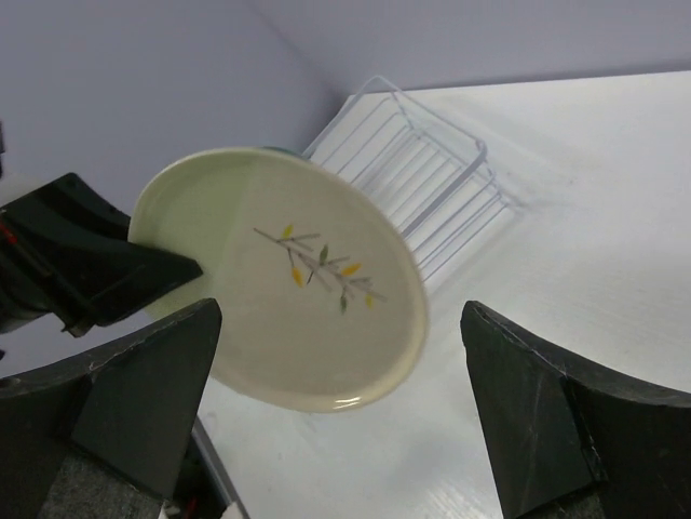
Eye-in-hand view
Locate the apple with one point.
apple not visible
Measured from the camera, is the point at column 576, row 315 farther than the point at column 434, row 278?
nope
